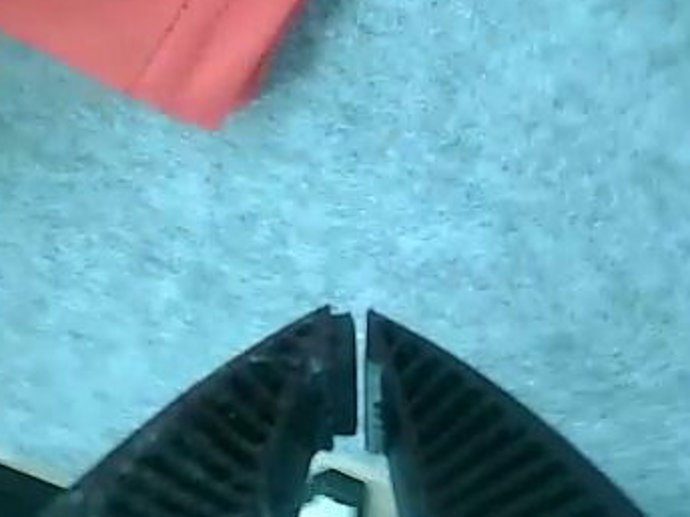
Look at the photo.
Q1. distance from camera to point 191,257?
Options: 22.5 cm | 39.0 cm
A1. 22.5 cm

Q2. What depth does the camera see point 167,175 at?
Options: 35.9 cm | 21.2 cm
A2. 21.2 cm

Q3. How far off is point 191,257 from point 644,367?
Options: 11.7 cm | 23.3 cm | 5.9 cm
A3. 11.7 cm

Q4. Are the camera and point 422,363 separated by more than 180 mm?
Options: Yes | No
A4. No

